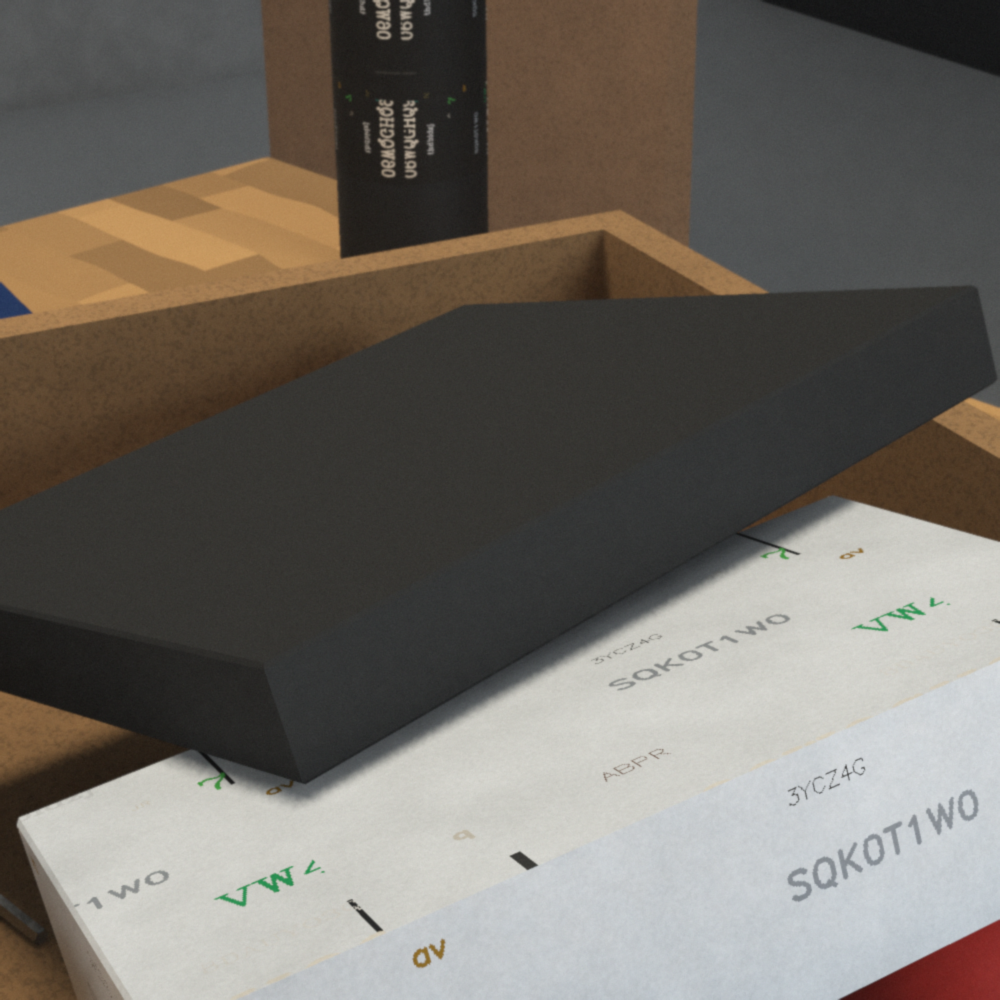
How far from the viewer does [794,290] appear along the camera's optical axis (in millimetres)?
3124

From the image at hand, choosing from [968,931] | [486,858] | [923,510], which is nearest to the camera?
[486,858]

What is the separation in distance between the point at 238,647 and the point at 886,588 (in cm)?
11.0

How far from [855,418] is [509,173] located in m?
1.624

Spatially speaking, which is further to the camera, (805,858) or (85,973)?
(85,973)

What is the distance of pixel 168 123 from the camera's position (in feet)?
13.036

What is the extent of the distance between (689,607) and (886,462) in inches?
6.58

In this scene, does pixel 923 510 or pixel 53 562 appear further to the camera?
pixel 923 510

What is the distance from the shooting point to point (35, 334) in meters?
0.549

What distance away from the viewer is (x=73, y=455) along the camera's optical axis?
569mm

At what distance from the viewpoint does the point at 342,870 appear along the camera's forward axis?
29.4 cm

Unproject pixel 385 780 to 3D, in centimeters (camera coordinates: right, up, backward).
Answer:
(-1.8, -4.4, -32.2)

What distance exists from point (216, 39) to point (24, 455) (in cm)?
381.1

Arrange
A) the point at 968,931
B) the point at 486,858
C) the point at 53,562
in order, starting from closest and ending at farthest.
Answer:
1. the point at 486,858
2. the point at 968,931
3. the point at 53,562

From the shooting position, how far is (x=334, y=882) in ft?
0.954

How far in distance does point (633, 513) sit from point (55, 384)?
24.2 cm

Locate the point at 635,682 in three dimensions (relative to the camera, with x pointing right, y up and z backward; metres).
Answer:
(0.022, -0.030, -0.335)

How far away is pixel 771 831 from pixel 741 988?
2.4 cm

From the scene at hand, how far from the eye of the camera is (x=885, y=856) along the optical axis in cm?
30.4

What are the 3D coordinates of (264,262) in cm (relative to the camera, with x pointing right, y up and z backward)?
(-9.5, 9.5, -81.6)

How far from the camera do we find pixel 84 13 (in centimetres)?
406.0

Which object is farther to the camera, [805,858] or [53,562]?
[53,562]

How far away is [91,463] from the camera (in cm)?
57.2
